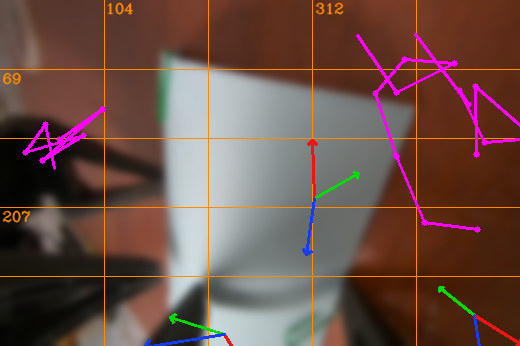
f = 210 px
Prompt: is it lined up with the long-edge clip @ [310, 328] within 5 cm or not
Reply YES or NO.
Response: YES

